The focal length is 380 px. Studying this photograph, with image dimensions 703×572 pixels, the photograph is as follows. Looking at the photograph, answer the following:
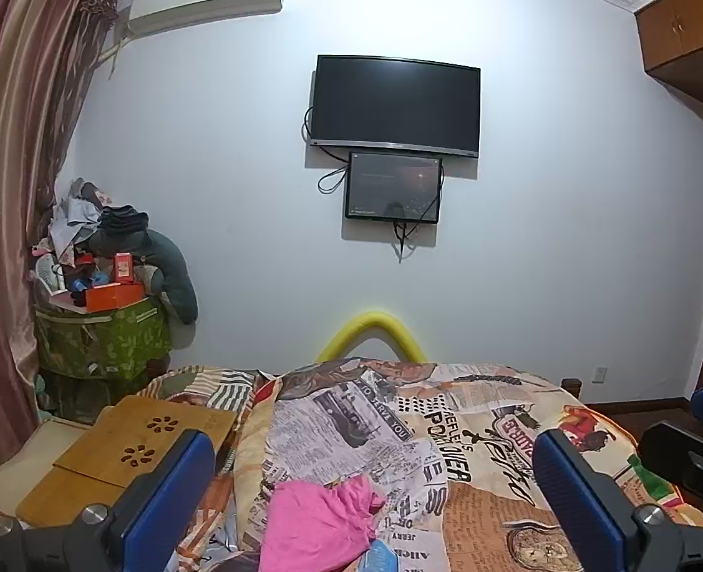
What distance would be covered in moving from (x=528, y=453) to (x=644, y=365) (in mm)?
1748

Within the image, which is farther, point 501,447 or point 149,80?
point 149,80

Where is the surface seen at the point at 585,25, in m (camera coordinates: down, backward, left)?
(-1.511, -1.481, -1.259)

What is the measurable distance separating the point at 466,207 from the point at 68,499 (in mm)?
1755

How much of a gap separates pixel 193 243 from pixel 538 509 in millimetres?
1729

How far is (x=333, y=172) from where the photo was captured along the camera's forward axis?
167.4cm

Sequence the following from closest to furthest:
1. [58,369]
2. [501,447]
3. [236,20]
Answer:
[501,447] < [58,369] < [236,20]

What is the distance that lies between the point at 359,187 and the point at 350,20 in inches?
34.72

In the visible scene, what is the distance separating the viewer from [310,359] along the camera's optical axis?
179.8cm

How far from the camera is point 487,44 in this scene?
5.061ft

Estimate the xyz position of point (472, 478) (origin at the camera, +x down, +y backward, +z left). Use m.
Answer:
(0.311, -0.549, -0.197)

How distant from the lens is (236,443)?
0.808 metres

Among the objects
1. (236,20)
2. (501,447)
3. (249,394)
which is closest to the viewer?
(501,447)

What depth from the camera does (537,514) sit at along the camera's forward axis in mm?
483

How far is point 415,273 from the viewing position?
5.680ft

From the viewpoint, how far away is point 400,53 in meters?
1.573

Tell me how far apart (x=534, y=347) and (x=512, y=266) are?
438 mm

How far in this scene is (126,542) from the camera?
0.059 m

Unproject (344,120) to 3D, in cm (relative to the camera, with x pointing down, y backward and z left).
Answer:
(-72.3, -156.6, 3.7)

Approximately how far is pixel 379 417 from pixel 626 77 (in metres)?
2.213

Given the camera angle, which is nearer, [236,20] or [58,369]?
[58,369]

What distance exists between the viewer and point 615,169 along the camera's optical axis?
5.274ft

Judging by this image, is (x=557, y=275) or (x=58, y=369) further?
(x=557, y=275)
